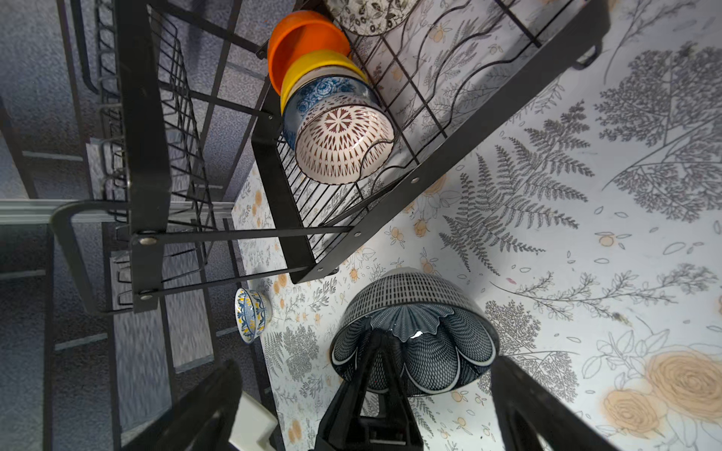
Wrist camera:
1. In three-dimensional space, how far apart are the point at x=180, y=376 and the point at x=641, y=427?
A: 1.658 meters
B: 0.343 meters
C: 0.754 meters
C
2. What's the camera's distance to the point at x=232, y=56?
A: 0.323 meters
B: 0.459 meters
B
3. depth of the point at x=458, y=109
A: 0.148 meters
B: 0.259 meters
B
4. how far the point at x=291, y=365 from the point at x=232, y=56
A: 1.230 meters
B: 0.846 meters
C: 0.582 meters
C
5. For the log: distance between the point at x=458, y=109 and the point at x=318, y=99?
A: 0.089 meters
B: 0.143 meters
B
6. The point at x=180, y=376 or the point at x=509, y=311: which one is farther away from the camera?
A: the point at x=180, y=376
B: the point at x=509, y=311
A
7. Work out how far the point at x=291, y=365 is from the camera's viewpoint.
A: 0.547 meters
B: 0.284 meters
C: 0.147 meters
A
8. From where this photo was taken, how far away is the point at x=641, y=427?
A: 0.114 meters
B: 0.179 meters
B
